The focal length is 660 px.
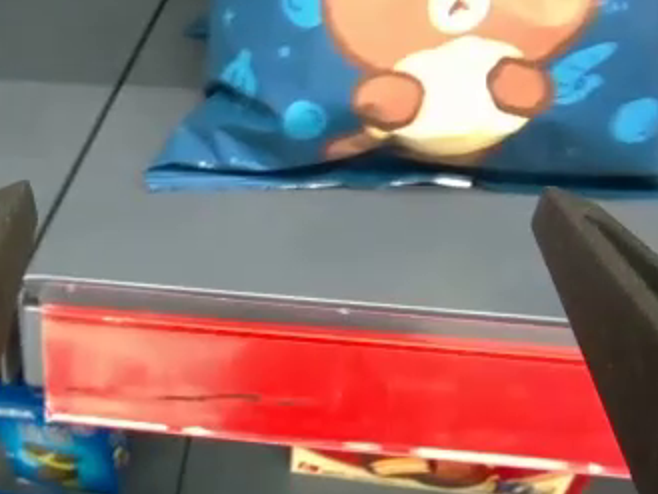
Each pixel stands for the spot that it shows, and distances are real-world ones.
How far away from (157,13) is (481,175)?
8.80 inches

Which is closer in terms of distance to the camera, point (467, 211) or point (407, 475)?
point (467, 211)

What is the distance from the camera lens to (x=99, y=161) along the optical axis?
0.253m

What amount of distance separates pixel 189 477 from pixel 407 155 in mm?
446

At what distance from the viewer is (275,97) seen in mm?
218

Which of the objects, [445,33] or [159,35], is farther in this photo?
[159,35]

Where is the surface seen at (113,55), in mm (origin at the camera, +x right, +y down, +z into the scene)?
(-112, -100, 325)

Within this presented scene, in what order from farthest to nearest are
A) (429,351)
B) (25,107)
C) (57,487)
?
1. (57,487)
2. (25,107)
3. (429,351)

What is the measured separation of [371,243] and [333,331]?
1.51 inches

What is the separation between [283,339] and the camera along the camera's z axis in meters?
0.200

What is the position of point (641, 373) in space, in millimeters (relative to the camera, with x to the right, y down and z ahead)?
(43, 17, 98)

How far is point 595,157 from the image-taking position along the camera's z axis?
0.235 meters

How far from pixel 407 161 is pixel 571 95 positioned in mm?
60

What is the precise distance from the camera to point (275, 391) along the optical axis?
8.15 inches

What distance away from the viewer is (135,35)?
34.4 centimetres

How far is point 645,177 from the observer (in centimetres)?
25.0

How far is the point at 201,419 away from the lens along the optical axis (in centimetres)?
21.1

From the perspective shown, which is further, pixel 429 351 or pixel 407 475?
pixel 407 475

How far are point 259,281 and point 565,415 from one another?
0.331ft

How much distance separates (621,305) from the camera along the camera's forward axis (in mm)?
102

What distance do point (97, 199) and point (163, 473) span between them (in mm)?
412

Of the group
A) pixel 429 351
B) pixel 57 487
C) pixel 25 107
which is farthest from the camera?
pixel 57 487

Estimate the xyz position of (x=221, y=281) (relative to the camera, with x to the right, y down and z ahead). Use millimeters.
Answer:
(-35, 11, 206)
